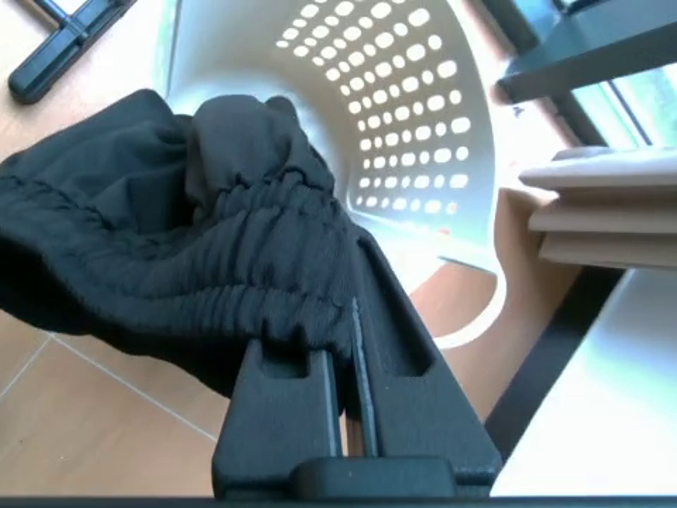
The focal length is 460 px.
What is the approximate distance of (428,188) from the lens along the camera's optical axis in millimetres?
617

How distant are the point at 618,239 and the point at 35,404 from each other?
977 millimetres

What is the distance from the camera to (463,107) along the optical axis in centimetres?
56.8

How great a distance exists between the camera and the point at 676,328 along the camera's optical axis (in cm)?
90.0

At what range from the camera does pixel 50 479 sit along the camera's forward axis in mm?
595

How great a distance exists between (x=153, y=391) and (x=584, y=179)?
2.652 ft

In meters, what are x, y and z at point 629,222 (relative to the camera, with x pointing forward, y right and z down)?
(0.816, 0.483, -0.053)

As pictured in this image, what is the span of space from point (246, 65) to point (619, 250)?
0.718 metres

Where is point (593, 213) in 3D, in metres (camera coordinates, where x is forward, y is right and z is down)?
(0.862, 0.448, -0.071)

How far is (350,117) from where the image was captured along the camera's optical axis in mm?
706

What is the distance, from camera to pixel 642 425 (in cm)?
83.3

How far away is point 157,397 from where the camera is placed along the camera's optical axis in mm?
669

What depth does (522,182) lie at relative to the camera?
951 millimetres

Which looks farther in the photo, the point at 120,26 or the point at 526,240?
the point at 526,240

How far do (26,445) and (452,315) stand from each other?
74.5 centimetres

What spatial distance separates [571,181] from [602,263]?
17.2 centimetres

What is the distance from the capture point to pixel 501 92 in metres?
0.913

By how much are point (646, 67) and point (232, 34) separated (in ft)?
2.092

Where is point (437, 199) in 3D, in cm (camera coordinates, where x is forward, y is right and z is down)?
(60.2, 12.5, -6.9)

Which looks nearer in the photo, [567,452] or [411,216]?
[411,216]

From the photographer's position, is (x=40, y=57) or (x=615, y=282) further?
(x=615, y=282)
